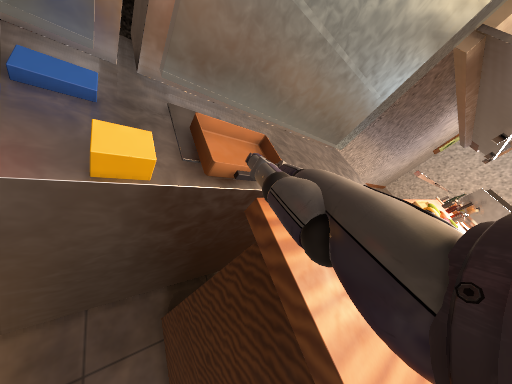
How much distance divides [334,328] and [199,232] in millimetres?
485

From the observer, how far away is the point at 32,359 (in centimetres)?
70.3

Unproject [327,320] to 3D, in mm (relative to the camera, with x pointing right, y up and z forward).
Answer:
(106, -191, 271)

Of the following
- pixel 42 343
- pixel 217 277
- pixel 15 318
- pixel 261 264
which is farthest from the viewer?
pixel 42 343

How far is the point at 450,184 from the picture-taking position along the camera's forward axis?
5.445 meters

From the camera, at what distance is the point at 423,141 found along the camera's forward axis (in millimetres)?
4005

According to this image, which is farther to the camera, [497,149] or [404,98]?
[497,149]

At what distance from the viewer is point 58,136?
31.9cm

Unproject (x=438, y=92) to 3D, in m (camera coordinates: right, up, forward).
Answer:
(2.596, 1.415, 2.600)

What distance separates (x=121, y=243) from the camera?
19.55 inches

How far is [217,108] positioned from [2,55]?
51.5cm

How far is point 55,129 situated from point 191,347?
0.788m

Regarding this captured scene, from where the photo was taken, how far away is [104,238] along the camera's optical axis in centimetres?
44.7

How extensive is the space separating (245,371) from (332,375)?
31.4 centimetres

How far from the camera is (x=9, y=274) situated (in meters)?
0.419

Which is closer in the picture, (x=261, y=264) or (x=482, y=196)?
(x=261, y=264)

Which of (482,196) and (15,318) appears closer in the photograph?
(15,318)

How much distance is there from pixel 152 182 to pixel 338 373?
42.1cm

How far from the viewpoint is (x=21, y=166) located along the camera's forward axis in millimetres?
264

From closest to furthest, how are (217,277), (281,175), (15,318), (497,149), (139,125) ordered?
(281,175) < (139,125) < (217,277) < (15,318) < (497,149)

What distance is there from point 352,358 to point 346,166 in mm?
1272

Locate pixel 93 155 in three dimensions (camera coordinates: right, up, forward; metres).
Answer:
(-0.247, 0.056, 0.278)

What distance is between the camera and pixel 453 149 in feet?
17.781
